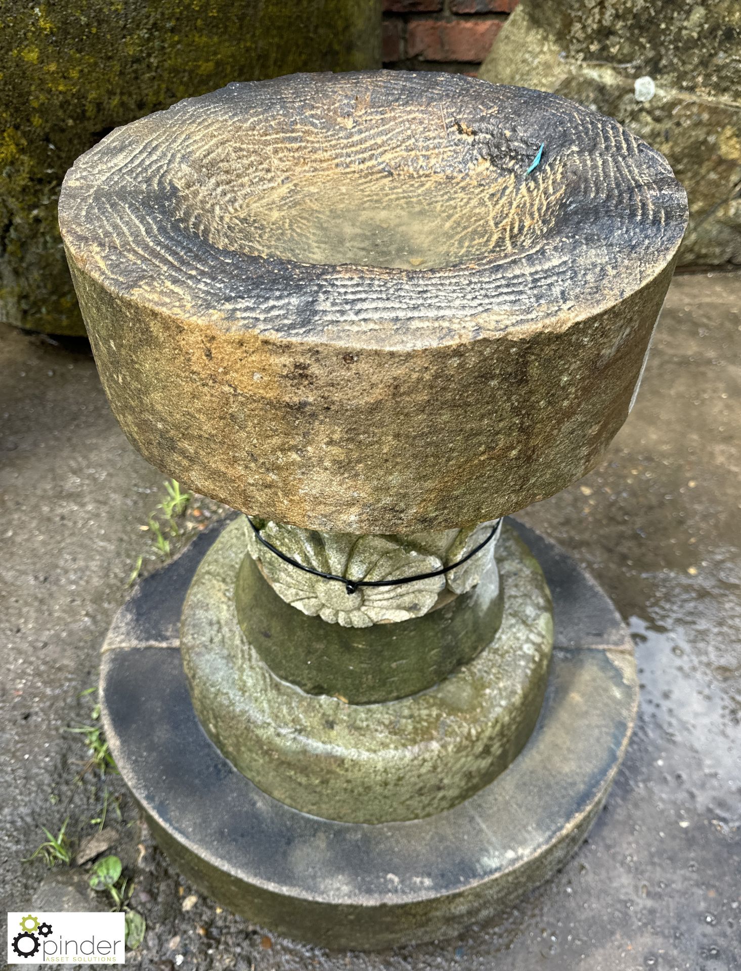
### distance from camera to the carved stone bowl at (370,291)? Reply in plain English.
Judging by eye, the carved stone bowl at (370,291) is 83.6 centimeters from the camera.

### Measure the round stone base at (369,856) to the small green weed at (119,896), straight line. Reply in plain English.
As the crow flies, the round stone base at (369,856) to the small green weed at (119,896) is 27.4 centimeters.

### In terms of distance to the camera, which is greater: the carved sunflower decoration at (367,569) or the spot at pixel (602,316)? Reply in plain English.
Between the spot at pixel (602,316) and the carved sunflower decoration at (367,569), the one that lies farther from the camera is the carved sunflower decoration at (367,569).

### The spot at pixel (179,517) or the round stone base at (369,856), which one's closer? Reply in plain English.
For the round stone base at (369,856) versus the spot at pixel (179,517), closer to the camera is the round stone base at (369,856).

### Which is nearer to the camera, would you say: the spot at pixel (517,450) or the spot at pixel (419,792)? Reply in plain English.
Of the spot at pixel (517,450) and the spot at pixel (419,792), the shallower in depth is the spot at pixel (517,450).

